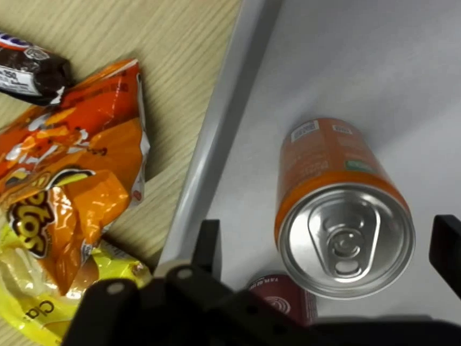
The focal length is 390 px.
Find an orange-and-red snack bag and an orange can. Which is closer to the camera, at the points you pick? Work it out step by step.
Orange-and-red snack bag: pixel (67, 154), depth ≈ 21.0 cm
Orange can: pixel (343, 229), depth ≈ 15.6 cm
Compare the depths: 15.6 < 21.0
Closer: orange can
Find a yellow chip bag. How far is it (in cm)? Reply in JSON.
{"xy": [31, 304], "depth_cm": 26.5}
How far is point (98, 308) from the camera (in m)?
0.10
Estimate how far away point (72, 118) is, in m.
0.22
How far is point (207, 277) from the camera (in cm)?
11.0
